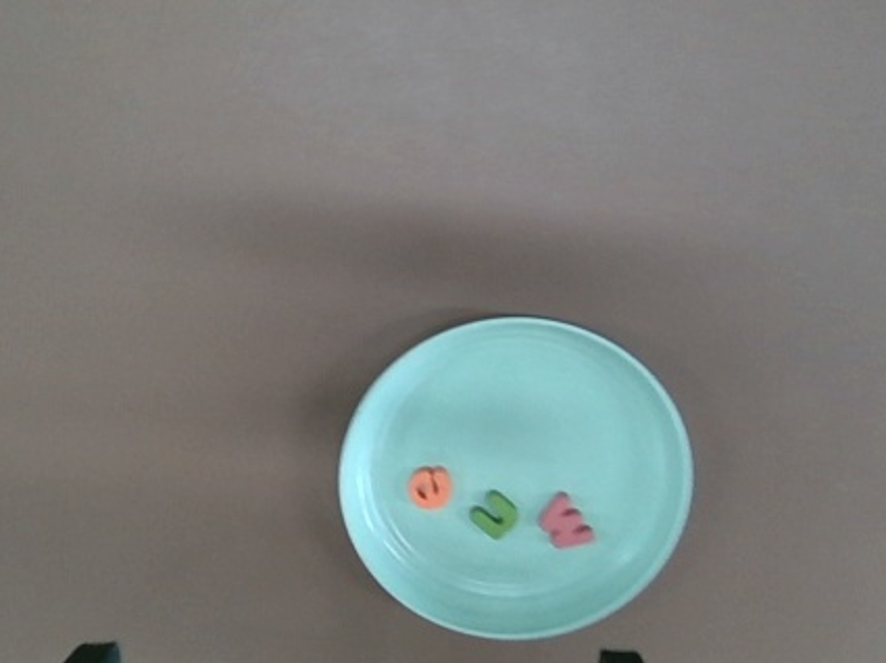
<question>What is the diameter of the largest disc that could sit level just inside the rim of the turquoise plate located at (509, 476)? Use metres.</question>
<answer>0.189</answer>
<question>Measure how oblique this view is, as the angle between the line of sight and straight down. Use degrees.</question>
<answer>14</answer>
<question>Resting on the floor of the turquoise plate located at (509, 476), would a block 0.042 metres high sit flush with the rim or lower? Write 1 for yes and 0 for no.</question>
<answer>0</answer>
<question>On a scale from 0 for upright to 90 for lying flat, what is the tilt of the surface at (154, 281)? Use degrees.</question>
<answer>90</answer>
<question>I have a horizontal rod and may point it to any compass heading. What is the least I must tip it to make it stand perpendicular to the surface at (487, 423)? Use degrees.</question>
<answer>89</answer>
